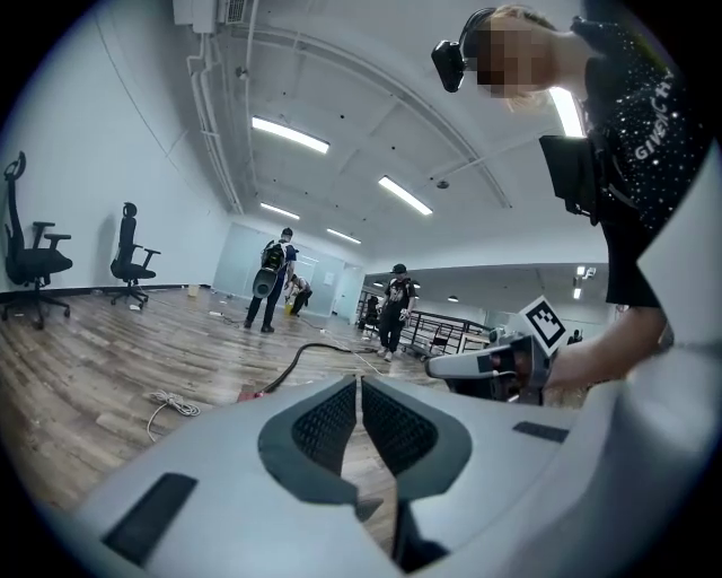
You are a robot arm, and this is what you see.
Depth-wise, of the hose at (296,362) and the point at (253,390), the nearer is the point at (253,390).
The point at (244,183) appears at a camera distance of 4.34 metres.
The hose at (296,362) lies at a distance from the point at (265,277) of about 1.30 metres.
